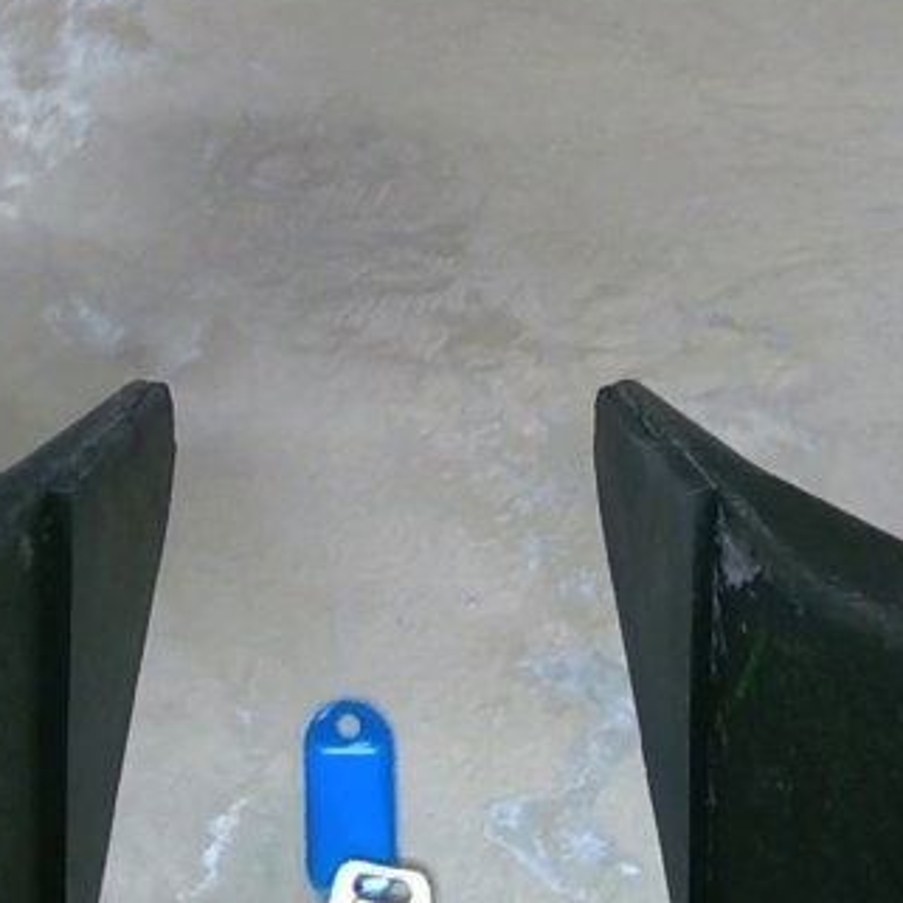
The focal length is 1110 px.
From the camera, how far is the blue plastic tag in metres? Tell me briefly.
The blue plastic tag appears at a camera distance of 0.271 m.
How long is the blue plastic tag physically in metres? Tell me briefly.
A ruler laid along the blue plastic tag would read about 0.037 m.
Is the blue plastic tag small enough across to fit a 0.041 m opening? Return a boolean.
True
